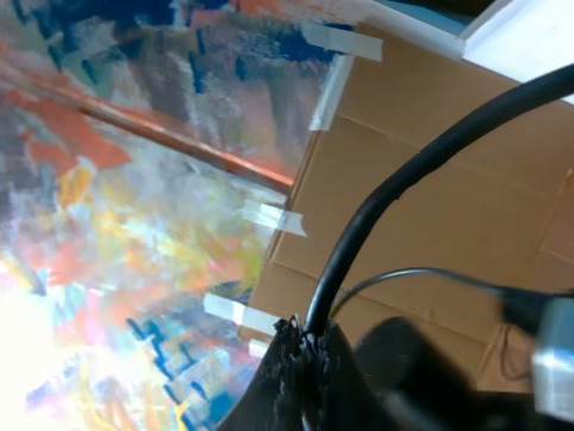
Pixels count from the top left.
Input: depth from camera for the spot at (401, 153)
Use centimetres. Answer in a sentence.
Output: It's roughly 92 centimeters from the lens.
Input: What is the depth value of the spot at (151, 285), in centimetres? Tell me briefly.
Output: About 99 centimeters.
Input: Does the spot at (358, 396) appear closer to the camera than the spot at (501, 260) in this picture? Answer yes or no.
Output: Yes
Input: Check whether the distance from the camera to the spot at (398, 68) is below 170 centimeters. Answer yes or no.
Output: Yes
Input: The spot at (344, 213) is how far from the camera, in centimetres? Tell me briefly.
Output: Estimated at 94 centimeters.
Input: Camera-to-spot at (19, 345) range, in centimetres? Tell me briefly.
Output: Estimated at 101 centimeters.
